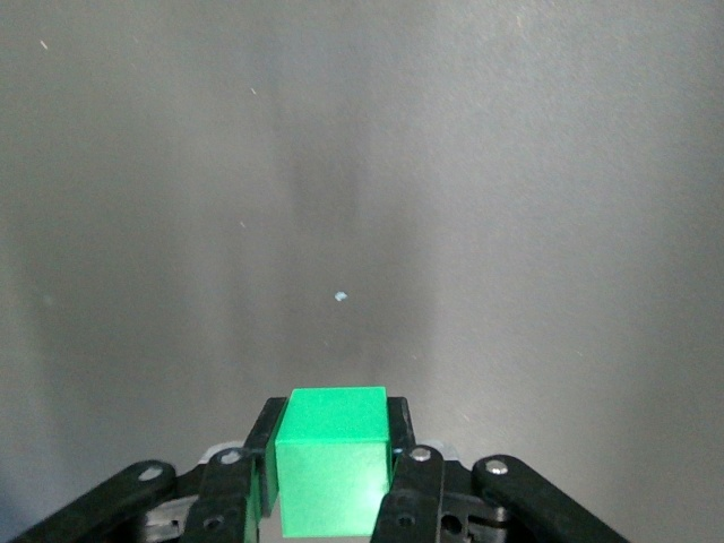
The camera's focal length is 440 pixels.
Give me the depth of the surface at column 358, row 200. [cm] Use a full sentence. The surface at column 358, row 200 sits 25.0 centimetres from the camera.
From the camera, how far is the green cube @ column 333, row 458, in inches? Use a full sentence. The depth of the green cube @ column 333, row 458 is 4.9 inches.
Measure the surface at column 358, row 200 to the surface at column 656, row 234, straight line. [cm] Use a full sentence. Going straight from the surface at column 358, row 200 to the surface at column 656, row 234 covers 16.5 centimetres.
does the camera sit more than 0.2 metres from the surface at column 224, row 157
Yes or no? Yes
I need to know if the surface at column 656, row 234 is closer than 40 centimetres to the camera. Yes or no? Yes
